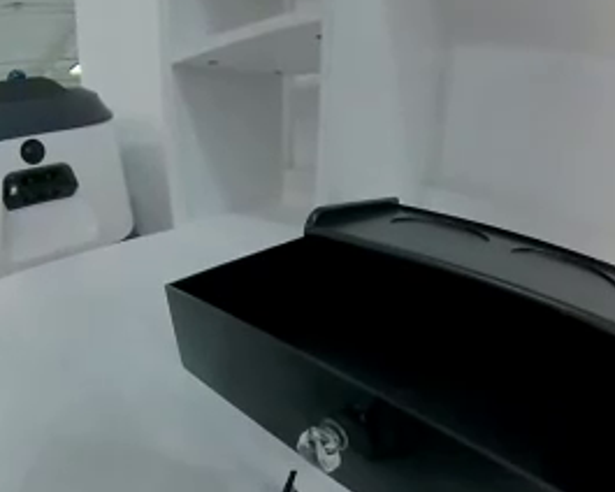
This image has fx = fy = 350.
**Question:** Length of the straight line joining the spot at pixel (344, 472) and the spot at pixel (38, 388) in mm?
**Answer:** 189

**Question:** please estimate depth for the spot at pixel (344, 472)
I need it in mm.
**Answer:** 118

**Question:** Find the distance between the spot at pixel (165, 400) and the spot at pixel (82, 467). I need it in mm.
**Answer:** 58

